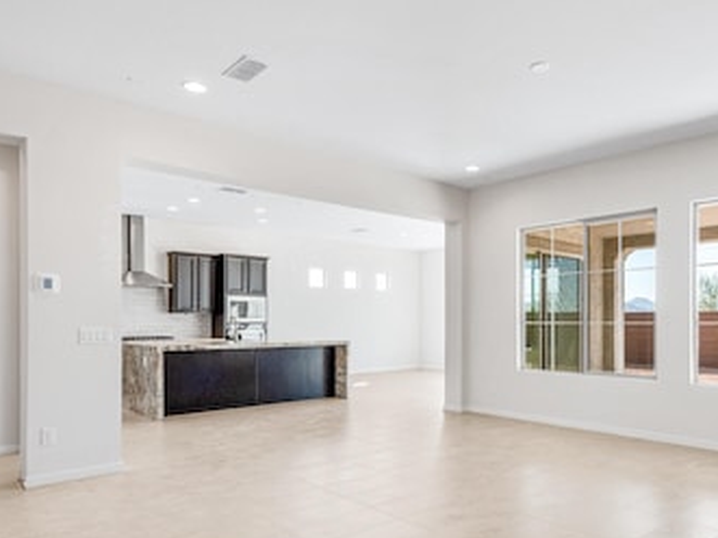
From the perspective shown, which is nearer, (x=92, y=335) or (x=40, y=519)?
(x=40, y=519)

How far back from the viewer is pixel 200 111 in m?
5.18

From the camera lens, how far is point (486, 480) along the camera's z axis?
4.17 meters

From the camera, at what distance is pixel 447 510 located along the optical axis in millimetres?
3525

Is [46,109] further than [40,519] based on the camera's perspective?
Yes

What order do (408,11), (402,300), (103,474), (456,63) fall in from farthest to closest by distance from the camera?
(402,300) → (103,474) → (456,63) → (408,11)

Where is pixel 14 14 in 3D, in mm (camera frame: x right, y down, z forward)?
(-1891, -1408, 3759)

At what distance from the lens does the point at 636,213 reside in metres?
5.74

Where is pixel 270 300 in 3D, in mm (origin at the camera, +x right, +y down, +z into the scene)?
(-1702, 691, 12210)

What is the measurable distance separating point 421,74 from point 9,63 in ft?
9.08

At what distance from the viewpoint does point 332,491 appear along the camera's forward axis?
4068mm

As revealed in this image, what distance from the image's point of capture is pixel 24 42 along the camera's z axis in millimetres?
4102

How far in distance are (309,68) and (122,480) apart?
330cm

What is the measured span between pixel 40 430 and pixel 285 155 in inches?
121

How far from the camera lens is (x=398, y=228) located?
11431mm

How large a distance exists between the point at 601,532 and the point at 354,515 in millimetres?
1485

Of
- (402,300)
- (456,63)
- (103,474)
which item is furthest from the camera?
(402,300)

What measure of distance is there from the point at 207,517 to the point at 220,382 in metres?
4.48

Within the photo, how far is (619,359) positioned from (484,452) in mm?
1966

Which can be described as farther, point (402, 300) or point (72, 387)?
point (402, 300)

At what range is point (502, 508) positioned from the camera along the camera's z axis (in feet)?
11.5

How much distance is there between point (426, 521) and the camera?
11.0 feet

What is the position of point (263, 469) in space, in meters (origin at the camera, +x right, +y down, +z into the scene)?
(-0.74, 1.64, 4.76)
